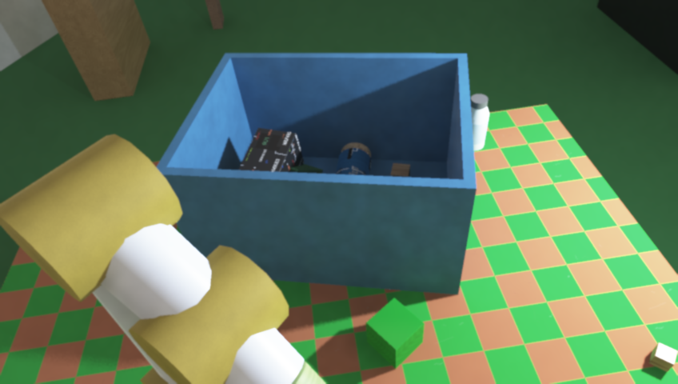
<question>Looking at this photo, what's the depth of the bottle at x=479, y=119?
A: 148 cm
B: 86 cm</question>
<answer>B: 86 cm</answer>
<question>Would the cube at x=663, y=357 be more than 29 cm from the camera in this shot?
A: Yes
B: No</question>
<answer>A: Yes</answer>
<question>Work out how far the block at x=395, y=332 is from the camera's viewpoint.
A: 61 cm
B: 111 cm</question>
<answer>A: 61 cm</answer>
<question>Could you figure out which of the surface at x=164, y=265 and the surface at x=401, y=315 is farther away?
A: the surface at x=164, y=265
B: the surface at x=401, y=315</question>
<answer>B: the surface at x=401, y=315</answer>
<question>depth of the surface at x=292, y=119
A: 47 cm
B: 88 cm</question>
<answer>B: 88 cm</answer>
<question>From where the camera is, is the surface at x=276, y=143 the more distant one compared to the surface at x=130, y=218?
A: No
B: Yes</question>
<answer>B: Yes</answer>
